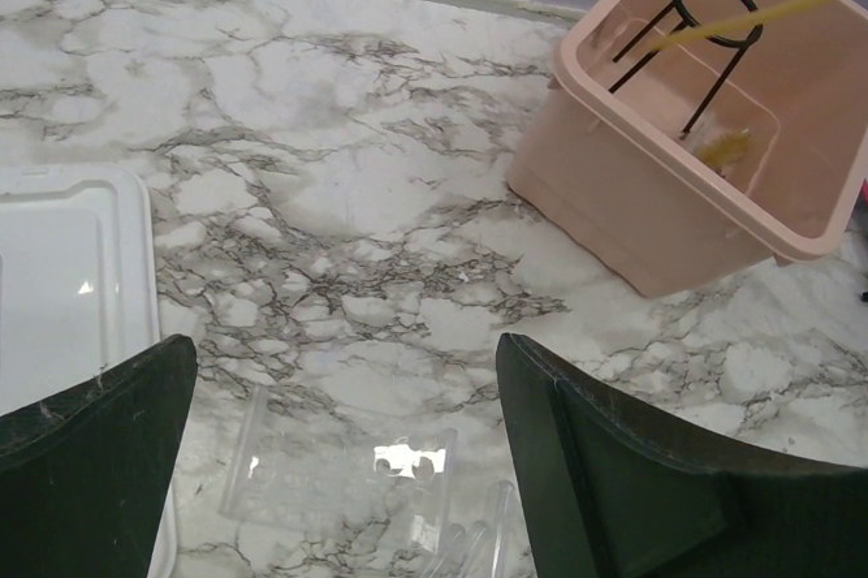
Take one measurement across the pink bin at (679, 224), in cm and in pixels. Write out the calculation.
True size ≈ 22.2 cm
Edge pixels: (553, 63), (861, 183)
Size in pixels = √((861 - 553)² + (183 - 63)²) = 331 px
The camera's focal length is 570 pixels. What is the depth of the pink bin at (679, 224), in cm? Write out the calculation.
Distance = focal length · true size / size in pixels = 570 · 22.2 / 331 = 38.2 cm
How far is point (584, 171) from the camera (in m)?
0.409
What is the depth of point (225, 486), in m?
0.347
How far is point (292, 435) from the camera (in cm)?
36.7
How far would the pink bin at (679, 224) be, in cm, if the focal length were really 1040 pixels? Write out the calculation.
Distance = focal length · true size / size in pixels = 1040 · 22.2 / 331 = 69.8 cm
